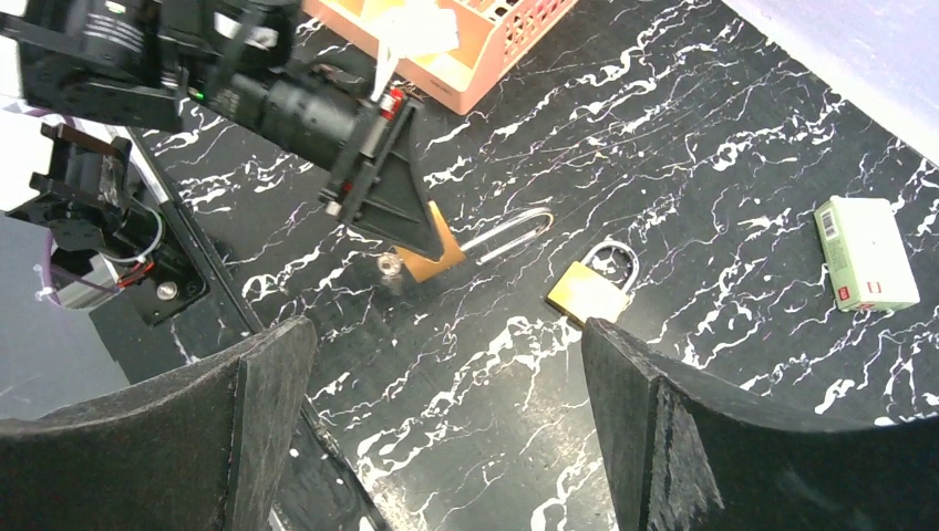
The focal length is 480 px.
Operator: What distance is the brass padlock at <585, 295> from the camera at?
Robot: 48 cm.
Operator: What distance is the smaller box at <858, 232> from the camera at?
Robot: 48 cm.
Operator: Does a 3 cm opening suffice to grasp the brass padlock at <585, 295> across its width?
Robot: No.
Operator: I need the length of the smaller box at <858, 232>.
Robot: 12 cm.
